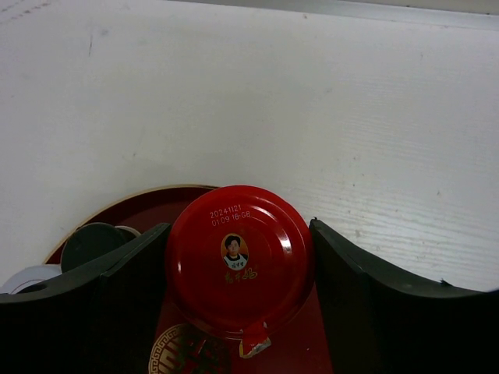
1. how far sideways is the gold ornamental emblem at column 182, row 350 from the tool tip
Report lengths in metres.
left 0.052 m
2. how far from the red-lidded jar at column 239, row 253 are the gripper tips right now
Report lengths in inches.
1.0 in
